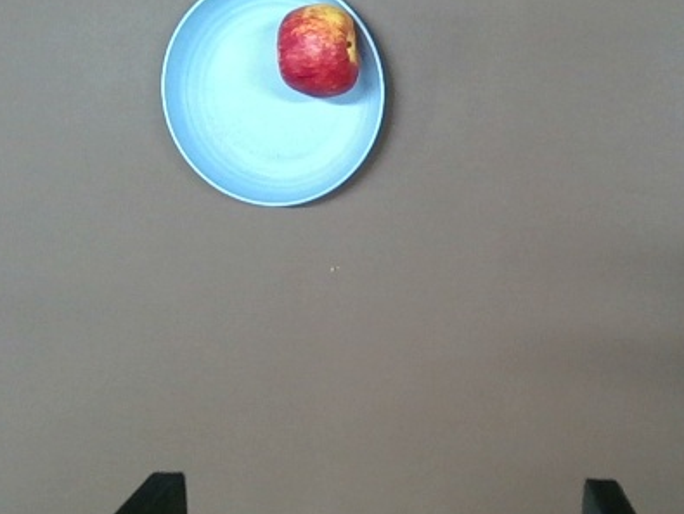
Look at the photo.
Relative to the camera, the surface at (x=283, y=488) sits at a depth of 27.2in.
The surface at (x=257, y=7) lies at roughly 23.9in from the camera.
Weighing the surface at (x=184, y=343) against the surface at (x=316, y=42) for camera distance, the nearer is the surface at (x=316, y=42).
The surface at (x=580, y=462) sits 24.8in from the camera.
